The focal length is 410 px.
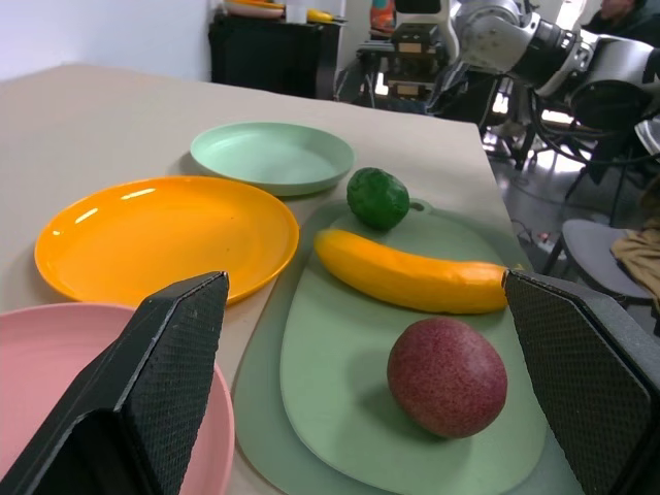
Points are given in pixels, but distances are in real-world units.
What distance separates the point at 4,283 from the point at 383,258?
0.27 m

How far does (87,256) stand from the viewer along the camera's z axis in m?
0.31

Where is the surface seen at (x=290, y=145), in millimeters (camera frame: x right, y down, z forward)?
(-56, -142, 556)

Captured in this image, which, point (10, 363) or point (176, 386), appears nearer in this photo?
point (176, 386)

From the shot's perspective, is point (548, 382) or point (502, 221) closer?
point (548, 382)

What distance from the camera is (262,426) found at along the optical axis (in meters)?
0.21

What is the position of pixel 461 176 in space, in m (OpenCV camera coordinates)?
(0.171, -0.096, 0.533)

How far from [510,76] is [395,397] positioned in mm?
349

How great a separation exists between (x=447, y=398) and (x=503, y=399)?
0.03 metres

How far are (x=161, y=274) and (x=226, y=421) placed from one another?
153 mm

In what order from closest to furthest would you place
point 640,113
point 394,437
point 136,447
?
point 136,447
point 394,437
point 640,113

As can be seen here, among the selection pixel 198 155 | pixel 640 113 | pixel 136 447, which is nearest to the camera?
pixel 136 447

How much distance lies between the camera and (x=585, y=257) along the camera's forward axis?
99.1 cm

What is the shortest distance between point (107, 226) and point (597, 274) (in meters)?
1.01

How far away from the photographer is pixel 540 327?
85 mm

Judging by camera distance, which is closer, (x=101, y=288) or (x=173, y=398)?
(x=173, y=398)

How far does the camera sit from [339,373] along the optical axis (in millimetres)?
243

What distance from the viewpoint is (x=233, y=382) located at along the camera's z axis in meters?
0.23

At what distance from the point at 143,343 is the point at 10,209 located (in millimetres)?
402

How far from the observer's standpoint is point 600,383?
6.6 cm

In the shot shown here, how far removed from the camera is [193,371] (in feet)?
0.26

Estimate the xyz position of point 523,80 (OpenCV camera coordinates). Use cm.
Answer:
(19.2, -16.9, 40.2)

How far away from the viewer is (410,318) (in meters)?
0.29
